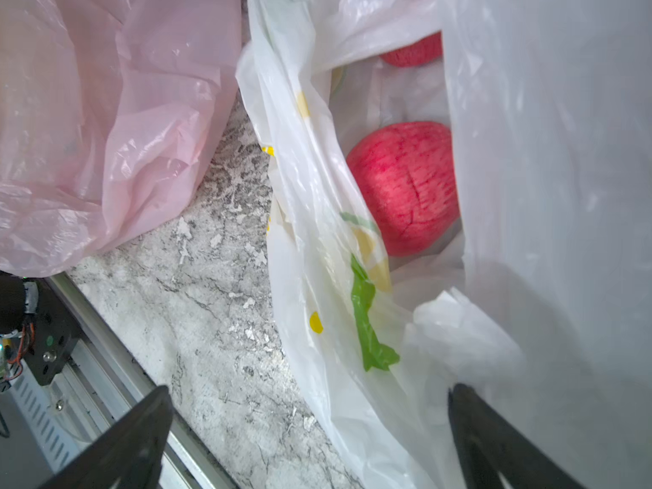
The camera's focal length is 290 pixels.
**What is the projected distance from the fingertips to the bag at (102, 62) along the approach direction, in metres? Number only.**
0.266

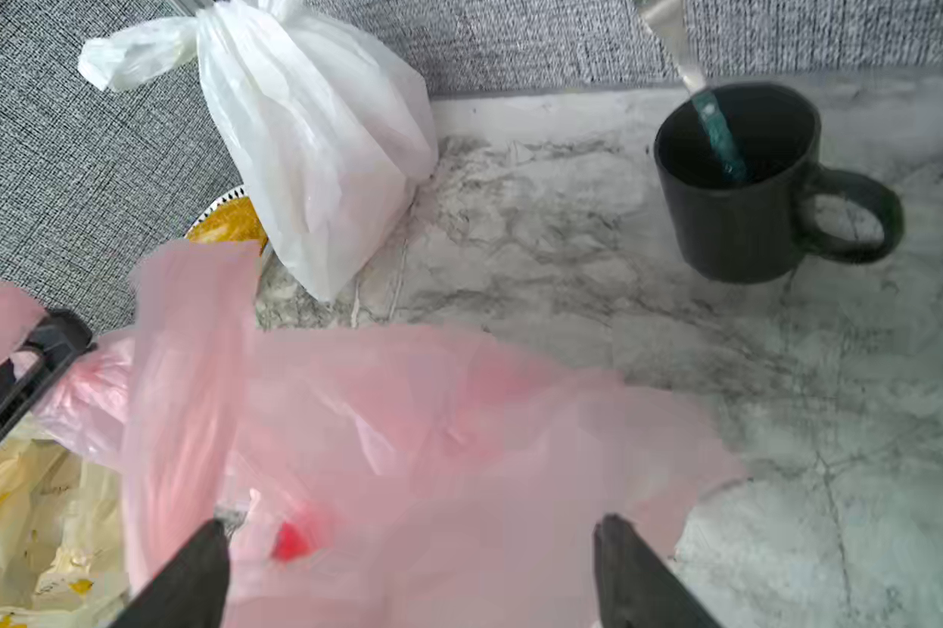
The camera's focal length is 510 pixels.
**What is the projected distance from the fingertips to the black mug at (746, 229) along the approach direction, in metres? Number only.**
0.219

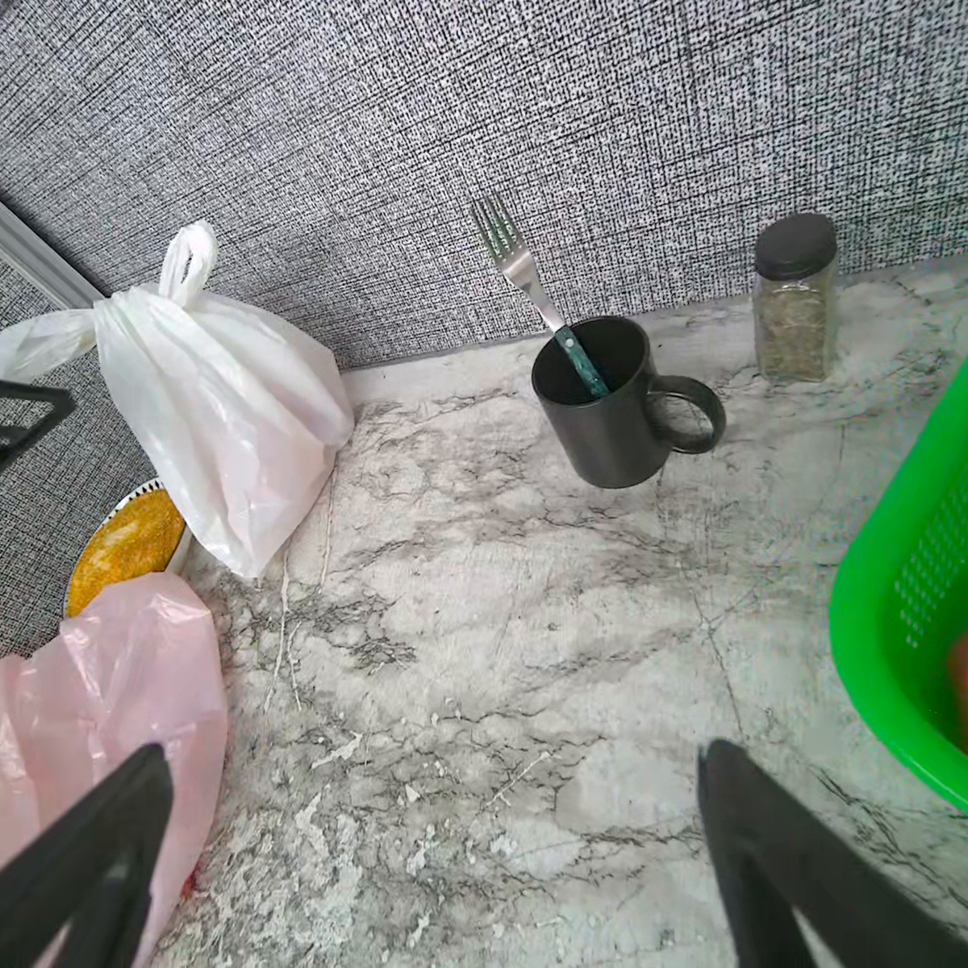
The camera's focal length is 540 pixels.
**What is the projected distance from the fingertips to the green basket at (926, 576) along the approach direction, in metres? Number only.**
0.148

